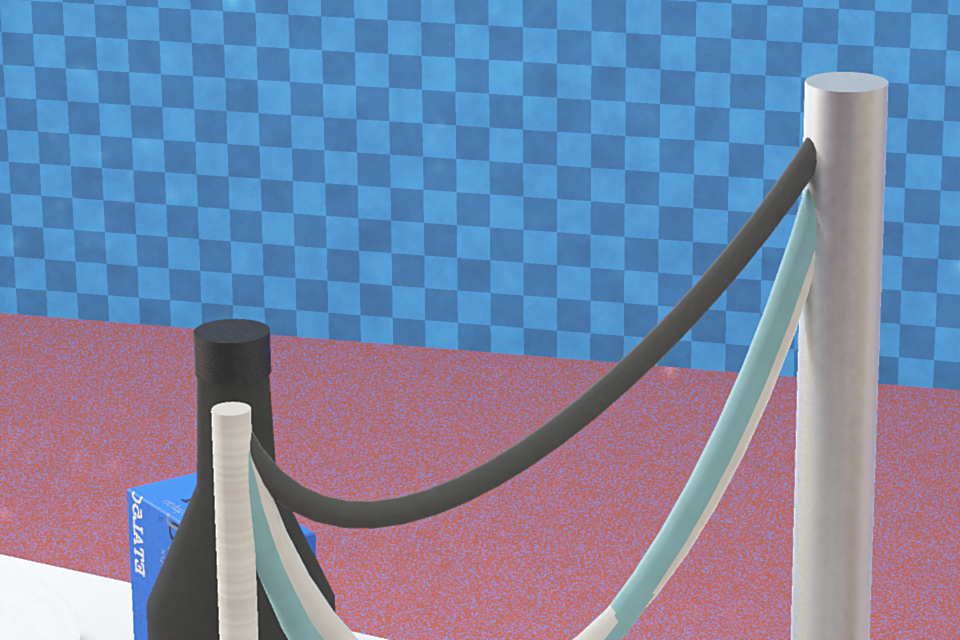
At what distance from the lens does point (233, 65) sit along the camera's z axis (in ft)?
15.60

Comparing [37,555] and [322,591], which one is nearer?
[322,591]

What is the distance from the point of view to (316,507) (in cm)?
99.5

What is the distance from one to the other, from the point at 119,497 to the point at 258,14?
2.805 ft

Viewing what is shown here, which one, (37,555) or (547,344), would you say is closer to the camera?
(37,555)

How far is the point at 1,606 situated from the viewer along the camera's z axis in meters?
1.71

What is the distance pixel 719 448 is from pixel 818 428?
0.115ft

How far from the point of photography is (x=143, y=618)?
139.8 cm

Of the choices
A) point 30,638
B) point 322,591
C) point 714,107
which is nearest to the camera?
point 322,591

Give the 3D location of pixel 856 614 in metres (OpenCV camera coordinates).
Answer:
(0.127, 0.100, 1.077)

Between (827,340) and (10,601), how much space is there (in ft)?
2.54

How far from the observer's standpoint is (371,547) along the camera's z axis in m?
4.07

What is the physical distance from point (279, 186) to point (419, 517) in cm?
380.4

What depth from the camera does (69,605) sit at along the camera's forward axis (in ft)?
5.55

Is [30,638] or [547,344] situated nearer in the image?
[30,638]

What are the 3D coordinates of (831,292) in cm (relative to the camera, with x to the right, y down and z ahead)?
(11.5, -0.9, 103.9)

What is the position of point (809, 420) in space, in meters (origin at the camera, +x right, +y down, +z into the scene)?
(0.110, 0.033, 1.057)

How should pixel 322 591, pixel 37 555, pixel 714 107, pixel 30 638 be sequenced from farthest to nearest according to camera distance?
pixel 714 107 > pixel 37 555 > pixel 30 638 > pixel 322 591

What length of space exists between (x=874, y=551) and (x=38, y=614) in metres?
2.46

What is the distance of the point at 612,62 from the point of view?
15.082 ft

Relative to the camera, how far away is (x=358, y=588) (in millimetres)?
3939

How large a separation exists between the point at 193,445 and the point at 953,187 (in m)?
1.14

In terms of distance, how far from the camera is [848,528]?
3.494 ft
